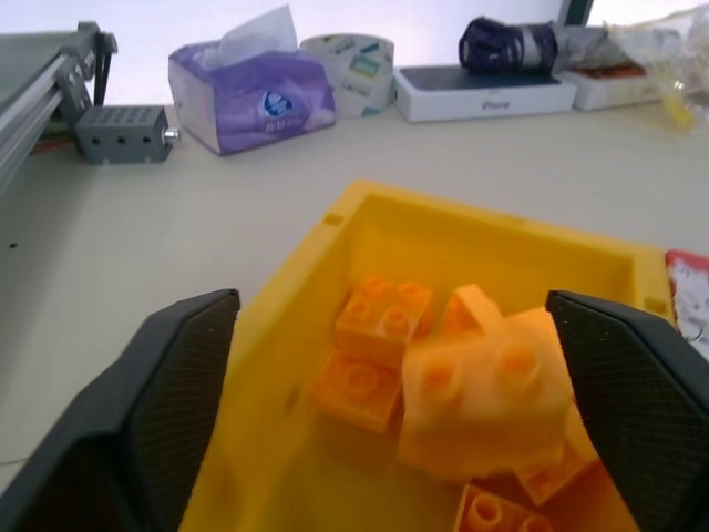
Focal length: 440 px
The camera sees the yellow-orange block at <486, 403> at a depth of 0.119 metres.
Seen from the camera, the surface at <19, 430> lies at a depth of 0.181 metres.
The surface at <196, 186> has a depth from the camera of 0.341 metres.
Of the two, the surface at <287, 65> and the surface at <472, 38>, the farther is the surface at <472, 38>.
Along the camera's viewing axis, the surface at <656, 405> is 0.066 metres out.
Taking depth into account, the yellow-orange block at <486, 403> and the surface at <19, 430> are 0.190 metres apart.
